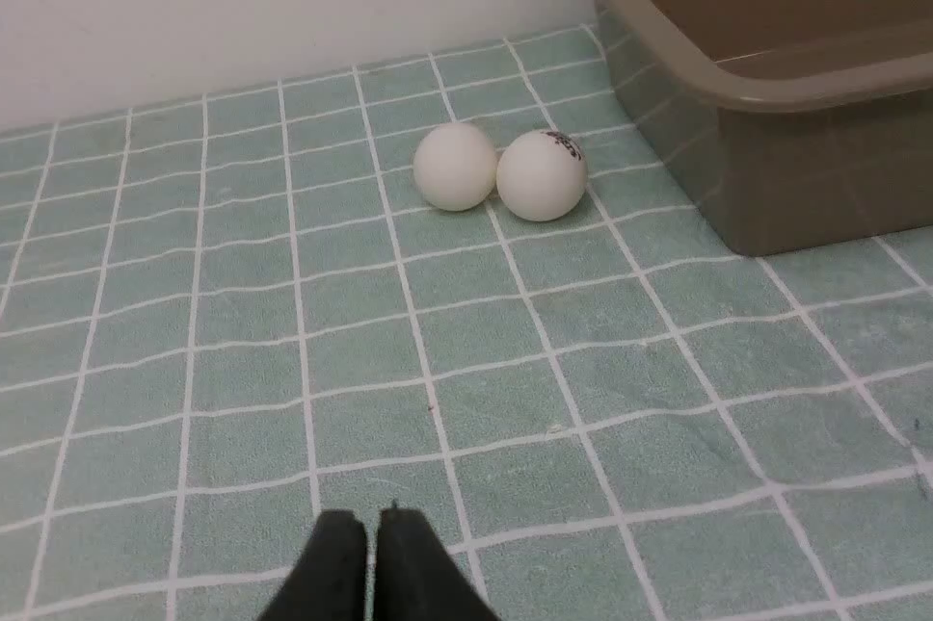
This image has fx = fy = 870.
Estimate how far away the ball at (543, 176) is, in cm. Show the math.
Real size ~ 3.9 cm
Opposite edges: (496, 176), (586, 176)
Size in the image = 586 - 496 = 90 px
Distance from the camera = focal length * real size / size in the image = 870 * 3.9 / 90 = 37.7 cm
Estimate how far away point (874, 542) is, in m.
0.257
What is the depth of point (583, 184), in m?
0.387
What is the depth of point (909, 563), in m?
0.251
